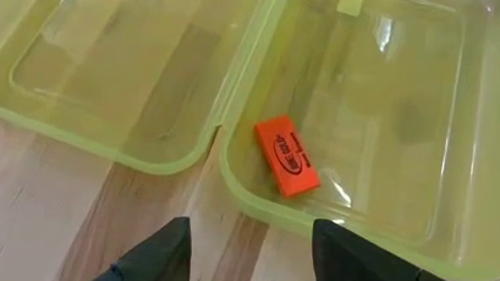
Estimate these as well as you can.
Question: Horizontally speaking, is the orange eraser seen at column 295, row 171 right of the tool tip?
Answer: yes

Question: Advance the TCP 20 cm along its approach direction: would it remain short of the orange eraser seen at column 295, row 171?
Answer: no

